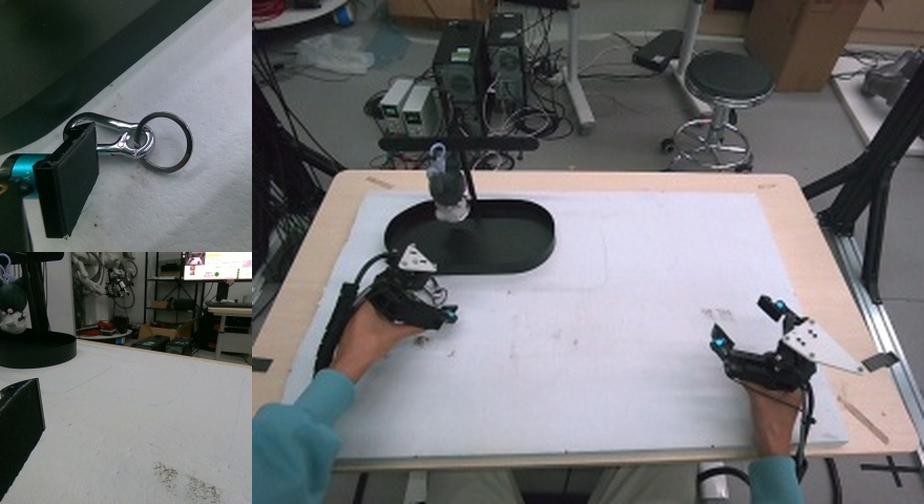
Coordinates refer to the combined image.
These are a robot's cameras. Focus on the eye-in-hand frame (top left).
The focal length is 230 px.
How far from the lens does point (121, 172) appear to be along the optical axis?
0.389 ft

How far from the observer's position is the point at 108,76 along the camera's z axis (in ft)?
0.432

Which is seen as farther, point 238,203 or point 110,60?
point 110,60

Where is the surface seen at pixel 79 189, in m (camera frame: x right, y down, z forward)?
(-0.016, 0.022, 0.081)

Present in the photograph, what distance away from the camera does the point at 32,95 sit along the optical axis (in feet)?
0.357

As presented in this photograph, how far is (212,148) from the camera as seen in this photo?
11.2 cm

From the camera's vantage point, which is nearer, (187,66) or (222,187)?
(222,187)

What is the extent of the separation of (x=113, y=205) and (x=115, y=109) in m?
0.051

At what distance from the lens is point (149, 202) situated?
0.363 feet

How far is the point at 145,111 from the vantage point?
12.7 centimetres

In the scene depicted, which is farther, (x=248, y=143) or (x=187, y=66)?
(x=187, y=66)

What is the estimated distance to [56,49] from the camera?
154 millimetres

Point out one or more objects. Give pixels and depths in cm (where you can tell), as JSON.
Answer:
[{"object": "silver carabiner clip", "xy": [113, 138], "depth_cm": 12.6}, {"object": "dark key ring", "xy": [166, 142]}]

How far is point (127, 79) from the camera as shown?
137 millimetres

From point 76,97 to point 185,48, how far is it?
7.0 centimetres

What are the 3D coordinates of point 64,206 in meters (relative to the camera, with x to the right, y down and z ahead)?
(-0.018, 0.024, 0.070)

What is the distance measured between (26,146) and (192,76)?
102mm

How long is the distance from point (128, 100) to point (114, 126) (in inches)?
0.76
